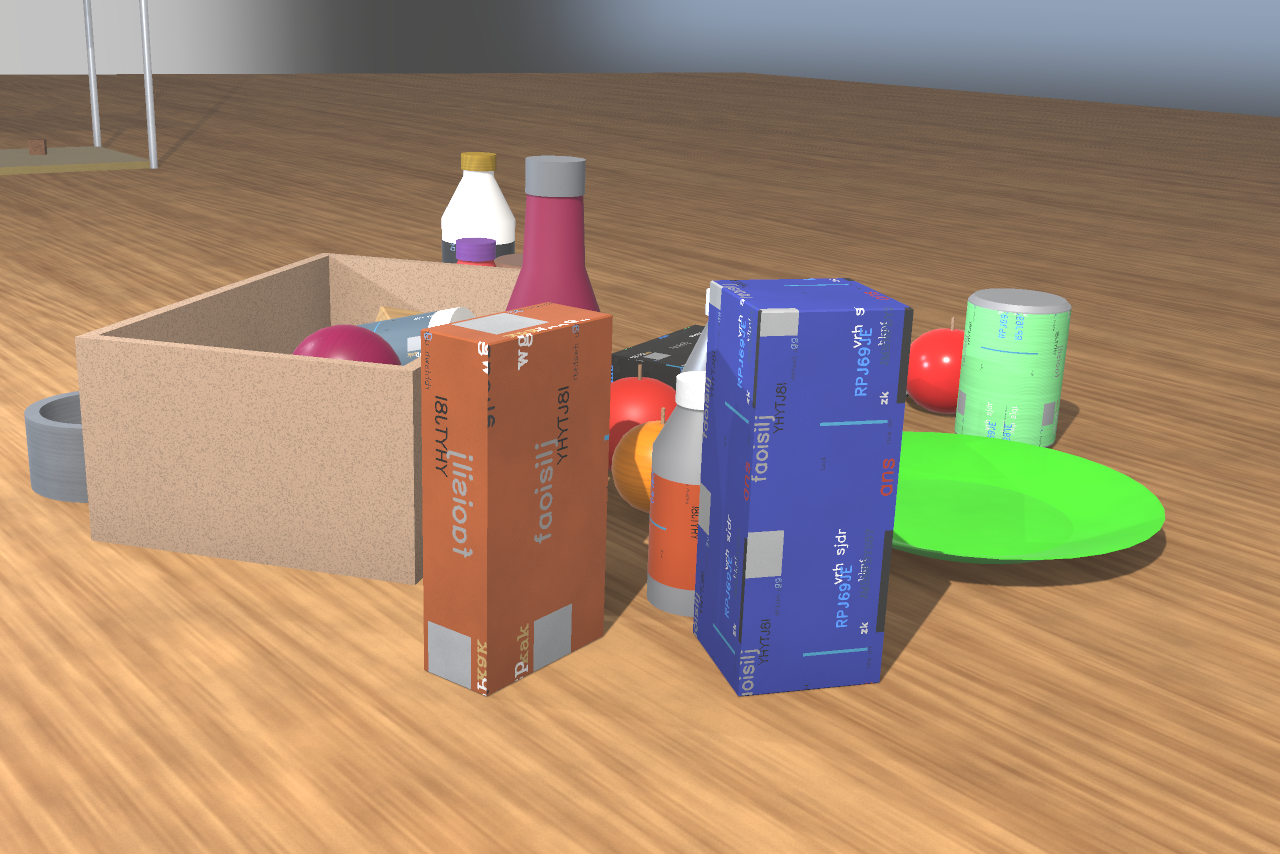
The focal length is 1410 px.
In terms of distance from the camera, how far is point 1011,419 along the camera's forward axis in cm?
102.5

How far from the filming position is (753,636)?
64.6 centimetres

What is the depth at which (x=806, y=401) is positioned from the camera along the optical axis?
61.9 cm

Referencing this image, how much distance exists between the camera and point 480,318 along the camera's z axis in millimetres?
645

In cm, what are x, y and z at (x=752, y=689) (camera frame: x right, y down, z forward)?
(5.2, 12.2, 65.4)

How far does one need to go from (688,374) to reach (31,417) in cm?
42.7

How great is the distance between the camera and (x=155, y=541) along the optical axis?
2.625ft

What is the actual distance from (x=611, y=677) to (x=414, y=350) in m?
0.305

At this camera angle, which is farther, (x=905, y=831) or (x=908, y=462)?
(x=908, y=462)

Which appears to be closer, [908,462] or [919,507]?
[919,507]

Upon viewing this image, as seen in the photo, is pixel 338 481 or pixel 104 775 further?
pixel 338 481

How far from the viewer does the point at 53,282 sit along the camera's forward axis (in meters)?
1.507

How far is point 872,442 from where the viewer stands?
2.078 feet

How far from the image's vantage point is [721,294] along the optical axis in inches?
25.64

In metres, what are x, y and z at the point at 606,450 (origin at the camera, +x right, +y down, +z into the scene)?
(-0.016, 0.011, 0.681)

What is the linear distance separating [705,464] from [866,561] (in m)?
0.092

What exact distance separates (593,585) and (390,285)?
0.422m
